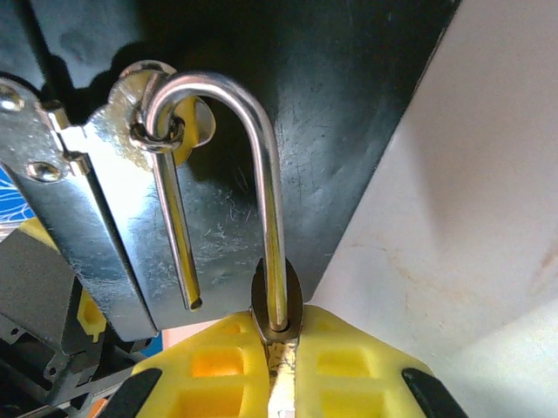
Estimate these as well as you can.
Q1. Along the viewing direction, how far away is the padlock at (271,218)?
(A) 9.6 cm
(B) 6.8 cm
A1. (B)

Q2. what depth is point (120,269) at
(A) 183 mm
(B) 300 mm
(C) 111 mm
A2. (C)

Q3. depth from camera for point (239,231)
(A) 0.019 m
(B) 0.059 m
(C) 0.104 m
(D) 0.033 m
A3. (C)

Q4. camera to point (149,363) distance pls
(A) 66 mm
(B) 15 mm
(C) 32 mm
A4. (A)

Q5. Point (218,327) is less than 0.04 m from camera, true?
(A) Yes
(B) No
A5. (B)

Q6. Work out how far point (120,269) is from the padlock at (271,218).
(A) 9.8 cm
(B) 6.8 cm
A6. (B)

